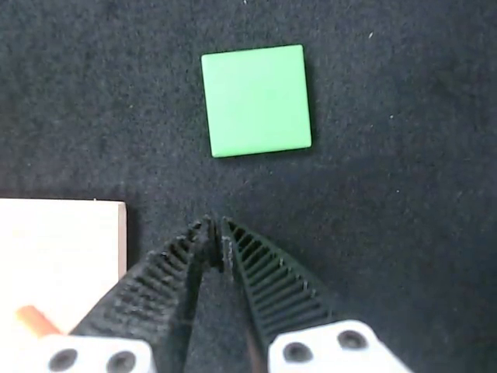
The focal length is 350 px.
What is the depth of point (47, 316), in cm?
13.2
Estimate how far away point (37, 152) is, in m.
0.135
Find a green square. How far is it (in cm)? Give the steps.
Position in the image: (256, 99)
Endpoints: (251, 49), (262, 152)
Apparent size = sqrt((262 - 251)^2 + (152 - 49)^2) = 104 px
True size: about 3.7 cm
Distance = focal length * true size / apparent size = 350 * 3.7 / 104 = 12.5 cm
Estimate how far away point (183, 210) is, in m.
0.136
